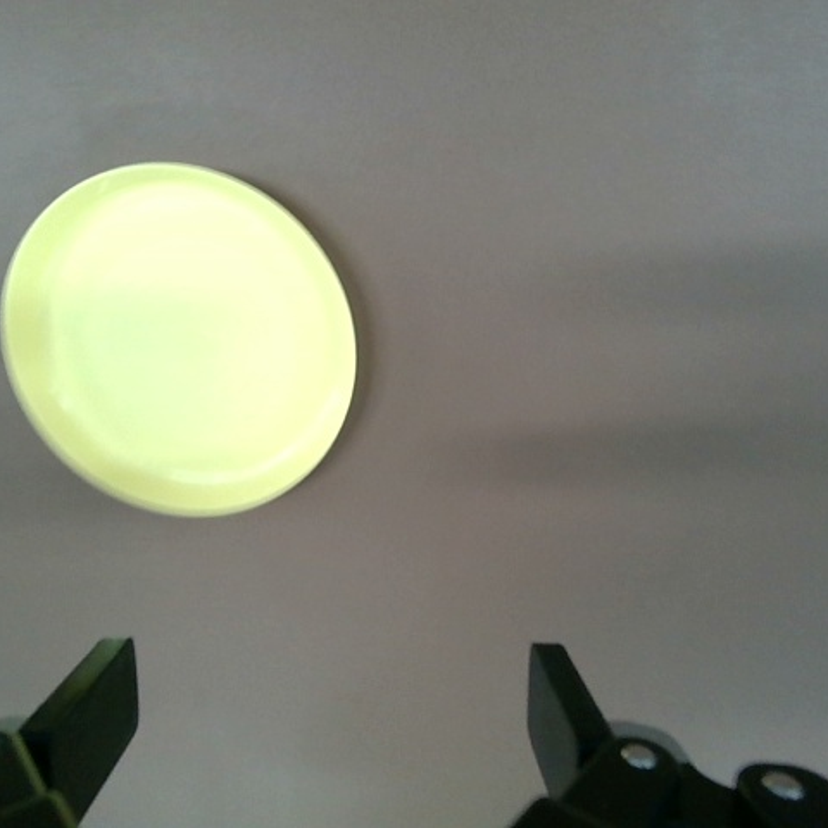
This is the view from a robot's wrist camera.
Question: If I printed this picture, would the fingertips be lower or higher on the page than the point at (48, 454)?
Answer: Lower.

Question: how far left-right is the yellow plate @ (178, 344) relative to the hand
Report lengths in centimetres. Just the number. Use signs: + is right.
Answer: -9.7

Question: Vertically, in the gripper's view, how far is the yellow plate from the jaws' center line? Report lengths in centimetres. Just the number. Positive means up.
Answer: 7.6

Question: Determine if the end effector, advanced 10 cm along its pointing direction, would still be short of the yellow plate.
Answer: Yes.

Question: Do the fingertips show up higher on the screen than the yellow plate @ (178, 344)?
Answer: No.

